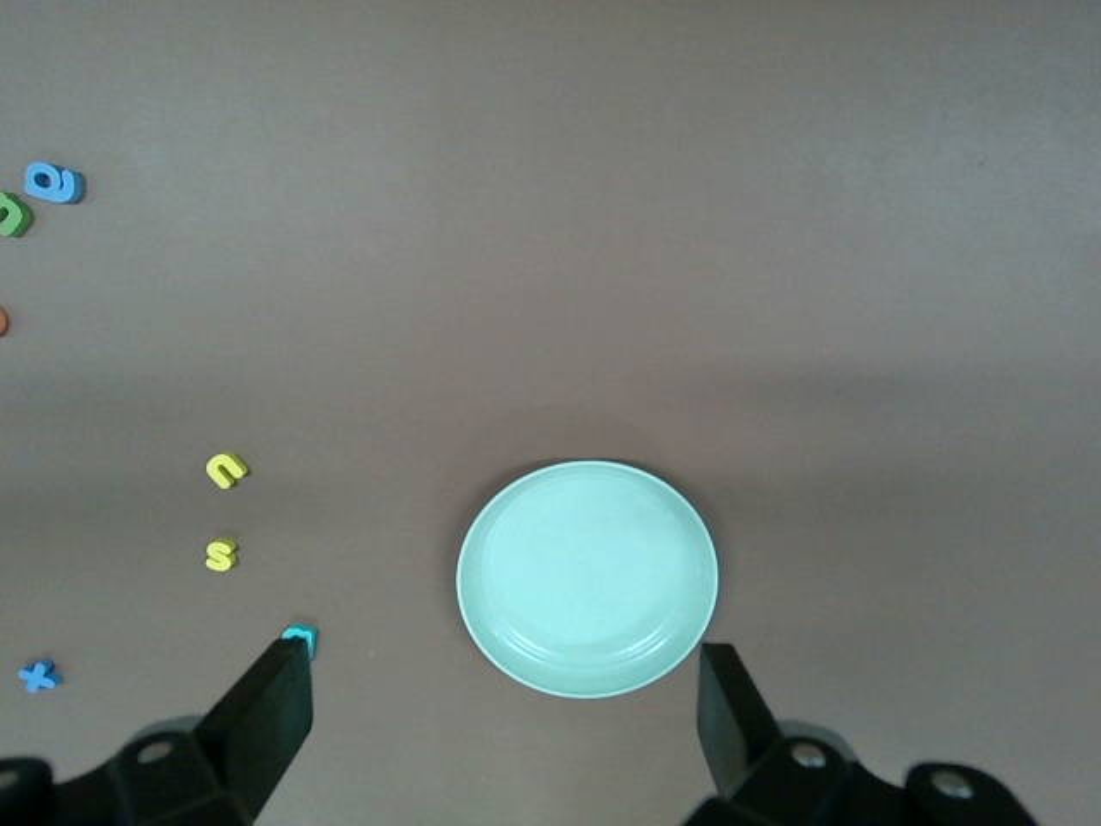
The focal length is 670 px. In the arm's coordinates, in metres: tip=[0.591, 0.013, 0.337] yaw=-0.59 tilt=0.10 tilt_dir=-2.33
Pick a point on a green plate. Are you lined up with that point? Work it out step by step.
Green plate: pixel (589, 579)
Going straight down, the gripper lands at: (542, 400)
Offset right in the image: about 0.034 m
Offset up in the image: about -0.144 m
Image right, in the arm's axes = (cos(yaw), sin(yaw)) = (cos(-0.59), sin(-0.59)) = (0.831, -0.556)
Image up, in the arm's axes = (-sin(yaw), cos(yaw)) = (0.556, 0.831)
Move = offset right * image right + offset up * image up = 0.034 * (0.831, -0.556) + (-0.144) * (0.556, 0.831) = (-0.052, -0.139) m
New position = tip + move = (0.591, 0.013) + (-0.052, -0.139) = (0.539, -0.126) m
Distance to move = sqrt((-0.052)^2 + (-0.139)^2) = 0.148 m
Lined up (within 0.02 m)? 0.148 >= 0.02, so no
